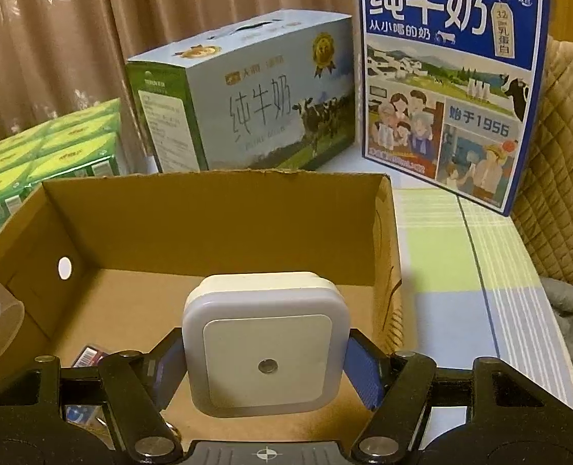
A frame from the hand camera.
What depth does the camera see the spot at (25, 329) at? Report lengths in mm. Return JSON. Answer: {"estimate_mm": 302}
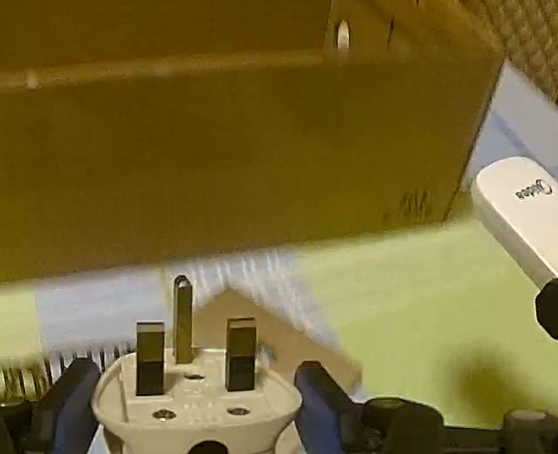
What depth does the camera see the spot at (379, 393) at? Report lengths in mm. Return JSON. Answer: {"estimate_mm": 310}
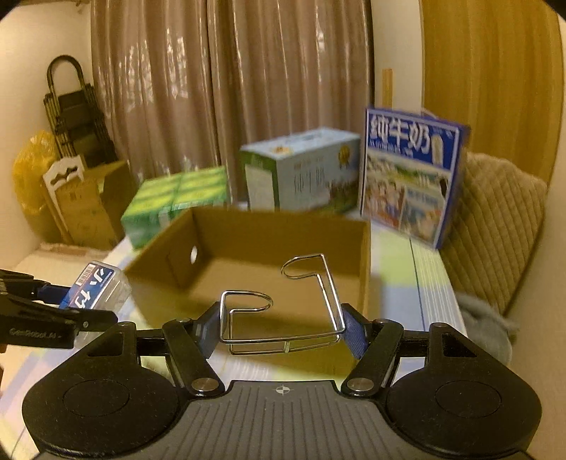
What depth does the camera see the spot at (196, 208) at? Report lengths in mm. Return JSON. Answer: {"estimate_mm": 481}
